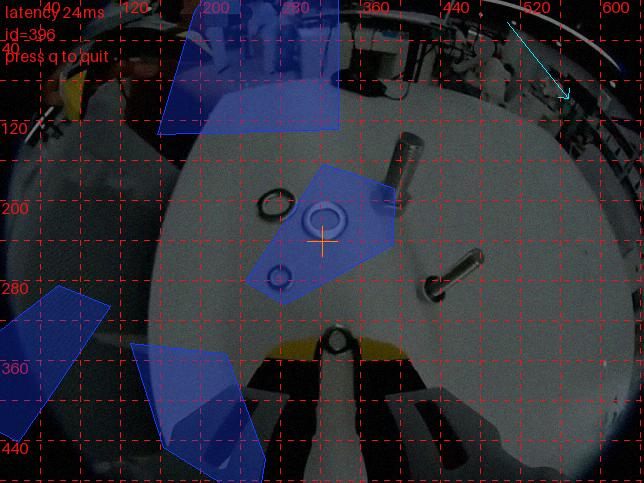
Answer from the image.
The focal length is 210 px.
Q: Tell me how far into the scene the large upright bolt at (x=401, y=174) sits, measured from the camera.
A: Approximately 137 mm.
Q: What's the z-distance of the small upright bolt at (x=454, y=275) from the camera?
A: Approximately 104 mm.
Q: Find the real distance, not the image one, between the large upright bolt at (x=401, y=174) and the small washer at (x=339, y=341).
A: Approximately 119 mm.
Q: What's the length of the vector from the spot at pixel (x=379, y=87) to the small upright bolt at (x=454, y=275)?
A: Approximately 347 mm.
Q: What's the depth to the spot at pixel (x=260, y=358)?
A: Approximately 118 mm.
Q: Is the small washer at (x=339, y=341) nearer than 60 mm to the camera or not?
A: No.
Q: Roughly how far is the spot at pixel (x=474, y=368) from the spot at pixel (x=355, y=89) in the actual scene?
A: Approximately 413 mm.
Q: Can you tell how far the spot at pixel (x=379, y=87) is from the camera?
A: Approximately 289 mm.
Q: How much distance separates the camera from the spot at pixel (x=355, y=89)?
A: Approximately 297 mm.
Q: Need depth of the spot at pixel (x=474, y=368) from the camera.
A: Approximately 110 mm.
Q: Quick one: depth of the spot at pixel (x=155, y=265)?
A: Approximately 147 mm.
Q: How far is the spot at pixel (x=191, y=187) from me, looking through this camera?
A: Approximately 192 mm.
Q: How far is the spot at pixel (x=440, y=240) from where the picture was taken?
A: Approximately 160 mm.
